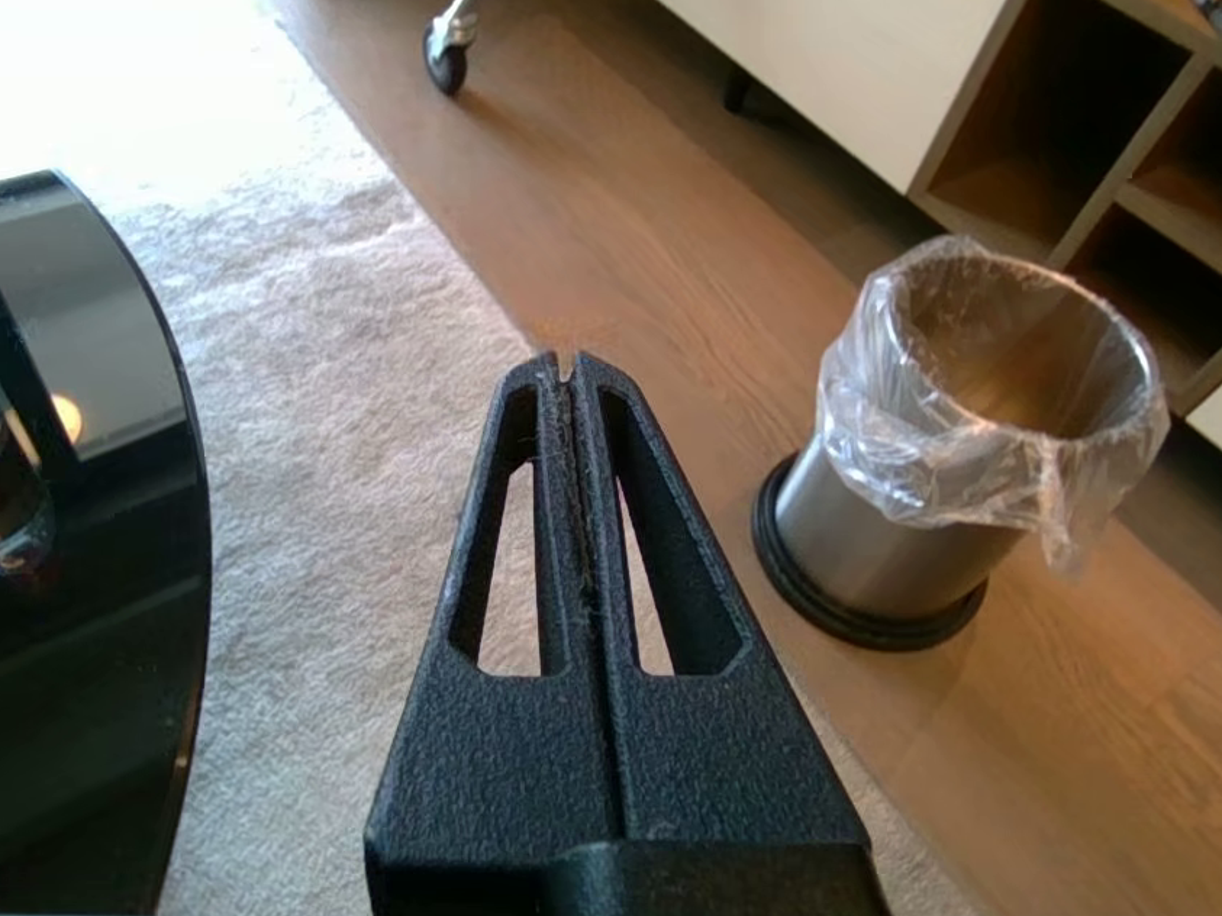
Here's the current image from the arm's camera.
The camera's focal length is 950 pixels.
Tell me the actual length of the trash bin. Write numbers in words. Thirty-seven centimetres.
